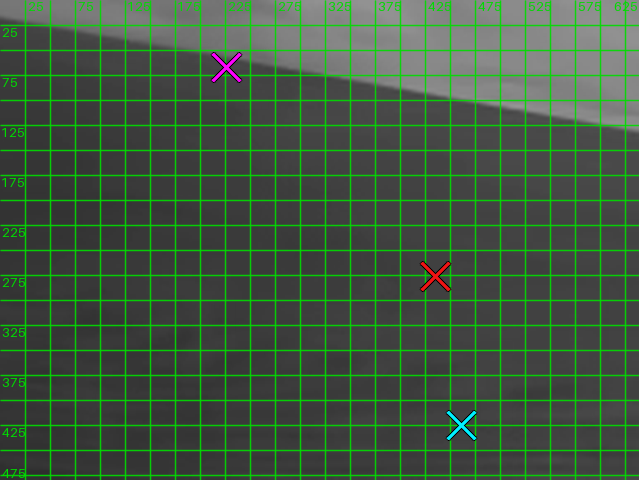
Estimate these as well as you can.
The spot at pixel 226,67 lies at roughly 24.8 inches from the camera.
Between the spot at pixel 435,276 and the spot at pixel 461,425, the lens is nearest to the spot at pixel 461,425.
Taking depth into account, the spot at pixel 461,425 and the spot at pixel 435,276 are 3.8 inches apart.
